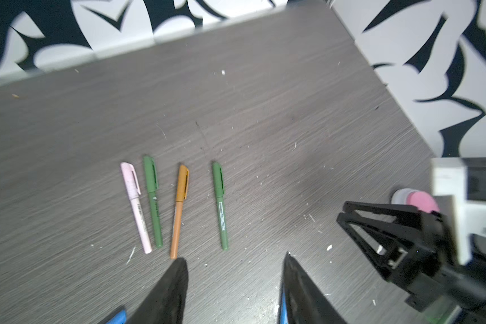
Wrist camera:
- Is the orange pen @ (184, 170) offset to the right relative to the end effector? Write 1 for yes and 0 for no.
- 0
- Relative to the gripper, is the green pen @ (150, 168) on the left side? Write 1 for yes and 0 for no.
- 1
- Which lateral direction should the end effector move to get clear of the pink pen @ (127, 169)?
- right
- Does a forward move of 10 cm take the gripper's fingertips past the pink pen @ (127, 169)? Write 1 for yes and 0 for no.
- 0
